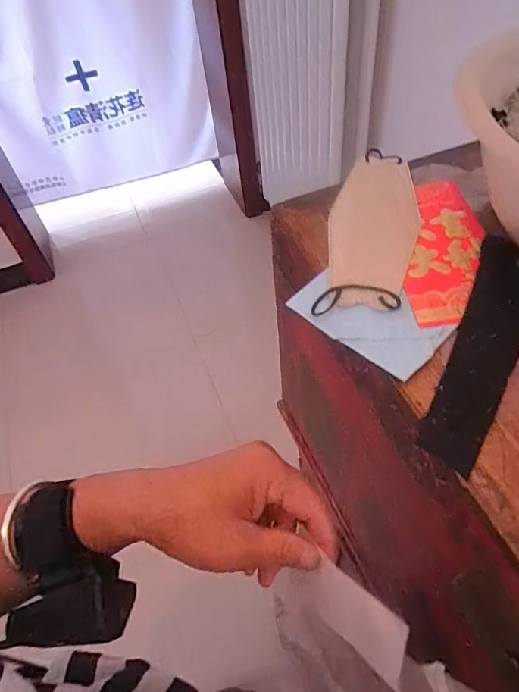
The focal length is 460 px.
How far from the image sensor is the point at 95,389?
67.69 inches

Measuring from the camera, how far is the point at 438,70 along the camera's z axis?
0.812 metres

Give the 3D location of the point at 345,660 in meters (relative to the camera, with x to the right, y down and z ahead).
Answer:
(0.071, 0.248, 0.394)

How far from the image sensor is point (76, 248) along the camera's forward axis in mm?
2004

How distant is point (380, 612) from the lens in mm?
268

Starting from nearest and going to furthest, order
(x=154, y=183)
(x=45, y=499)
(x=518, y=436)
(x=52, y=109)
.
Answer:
(x=518, y=436)
(x=45, y=499)
(x=52, y=109)
(x=154, y=183)

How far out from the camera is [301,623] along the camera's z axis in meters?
0.404

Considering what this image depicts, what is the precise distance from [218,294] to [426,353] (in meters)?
1.957

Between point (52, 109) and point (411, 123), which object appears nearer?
point (411, 123)

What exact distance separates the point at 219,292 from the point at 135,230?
0.471 metres

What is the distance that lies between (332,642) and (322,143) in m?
1.200

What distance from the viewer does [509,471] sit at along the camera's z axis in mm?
257

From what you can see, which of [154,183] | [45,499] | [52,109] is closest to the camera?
[45,499]

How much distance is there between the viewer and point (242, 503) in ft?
0.936

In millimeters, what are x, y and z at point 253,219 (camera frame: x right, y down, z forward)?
(-22, -569, 1970)

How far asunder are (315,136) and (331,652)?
122.9 cm

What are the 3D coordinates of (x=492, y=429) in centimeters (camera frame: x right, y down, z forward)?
(14.1, 4.9, 27.1)

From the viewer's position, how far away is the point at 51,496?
1.006 ft

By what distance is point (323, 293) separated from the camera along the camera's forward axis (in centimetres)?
33.9

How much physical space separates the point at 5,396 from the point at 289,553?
4.817ft

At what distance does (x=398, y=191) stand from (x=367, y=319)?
17.5cm

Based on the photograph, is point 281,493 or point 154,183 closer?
point 281,493

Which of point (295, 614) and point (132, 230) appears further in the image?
point (132, 230)
